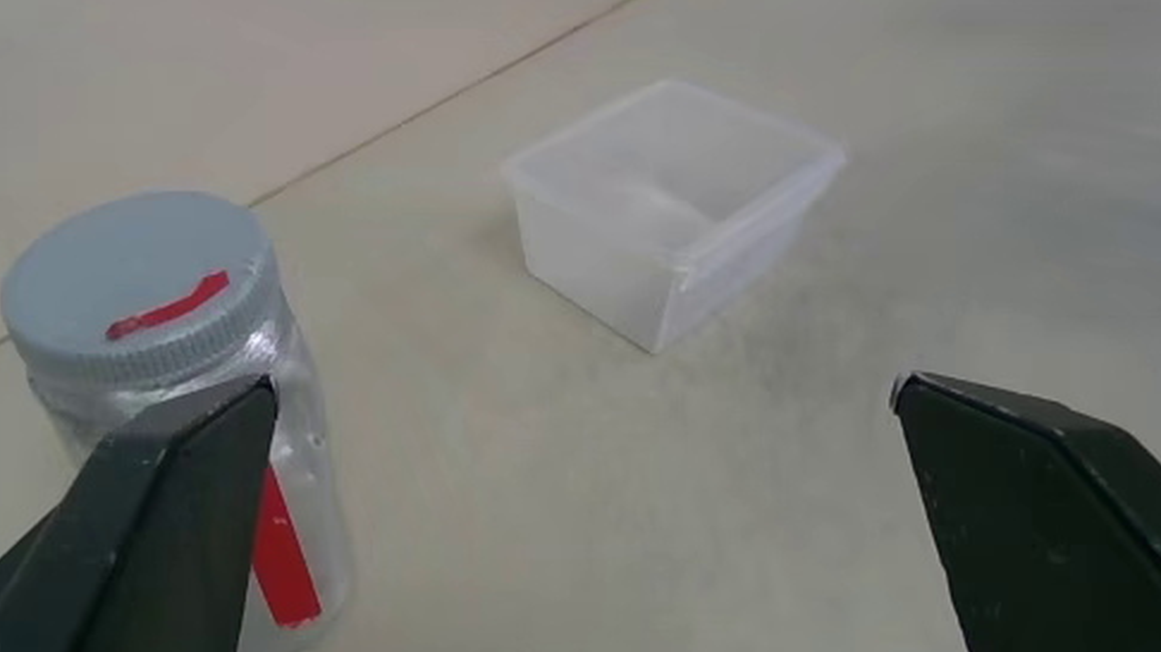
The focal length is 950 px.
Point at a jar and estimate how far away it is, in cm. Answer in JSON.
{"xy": [149, 299], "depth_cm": 15.6}
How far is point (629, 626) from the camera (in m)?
0.216
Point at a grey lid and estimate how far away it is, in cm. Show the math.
Position in the image: (132, 256)
Edges: (8, 324), (274, 258)
Apparent size = √((274 - 8)² + (324 - 258)²) = 274 px
Real size ≈ 4.5 cm
Depth = focal length · real size / apparent size = 950 · 4.5 / 274 = 15.6 cm
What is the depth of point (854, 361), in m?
0.278
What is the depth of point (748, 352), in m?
0.282
